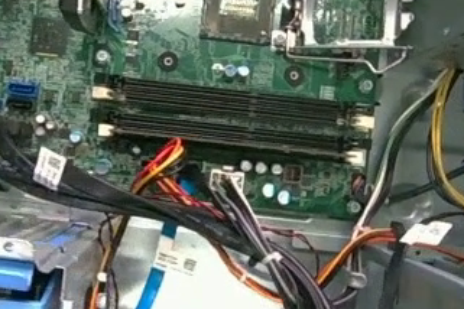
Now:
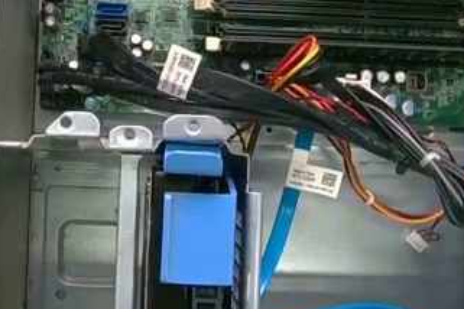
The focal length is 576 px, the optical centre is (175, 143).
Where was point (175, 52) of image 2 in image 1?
[44, 153]
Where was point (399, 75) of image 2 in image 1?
[276, 168]
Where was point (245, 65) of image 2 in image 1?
[136, 149]
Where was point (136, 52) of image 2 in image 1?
[39, 131]
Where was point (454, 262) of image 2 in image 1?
out of view
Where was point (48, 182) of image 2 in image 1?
out of view
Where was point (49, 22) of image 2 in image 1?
out of view
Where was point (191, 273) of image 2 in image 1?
out of view
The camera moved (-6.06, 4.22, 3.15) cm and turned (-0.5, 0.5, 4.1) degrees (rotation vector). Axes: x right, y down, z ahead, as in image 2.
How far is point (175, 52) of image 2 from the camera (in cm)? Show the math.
In image 1: (44, 153)
Lens distortion: small
Without the rotation = (44, 153) rotated by (0.5, -0.5, -4.1) degrees = (40, 158)
Shift in x = 40 - 175 = -135 px
Pixels from centre = 40 - 175 = -135 px
Depth = (focal length × move right - pixels from centre × move ahead) / shift = (576 × (-6.06) - (-135) × 3.15) / (-135) = (-3490.56 - (-425.25)) / (-135) = -3065.31 / (-135) = 22.7 cm
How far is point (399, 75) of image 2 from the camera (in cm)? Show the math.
In image 1: (276, 168)
Lens distortion: small
Without the rotation = (276, 168) rotated by (0.5, -0.5, -4.1) degrees = (272, 156)
Shift in x = 272 - 399 = -127 px
Pixels from centre = 272 - 175 = 97 px
Depth = (focal length × move right - pixels from centre × move ahead) / shift = (576 × (-6.06) - 97 × 3.15) / (-127) = (-3490.56 - 305.55) / (-127) = -3796.11 / (-127) = 29.9 cm
